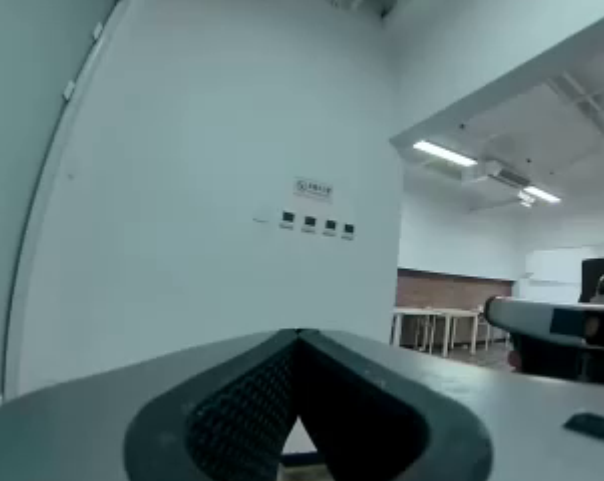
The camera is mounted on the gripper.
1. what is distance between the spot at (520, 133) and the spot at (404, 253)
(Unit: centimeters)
Straight line: 239.3 centimeters.
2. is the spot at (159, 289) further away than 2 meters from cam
No.
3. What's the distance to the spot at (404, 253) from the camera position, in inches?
Estimated at 176.3 inches.
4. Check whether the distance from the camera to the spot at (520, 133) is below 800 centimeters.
Yes.
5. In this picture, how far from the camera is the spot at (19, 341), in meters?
Its depth is about 1.065 meters.
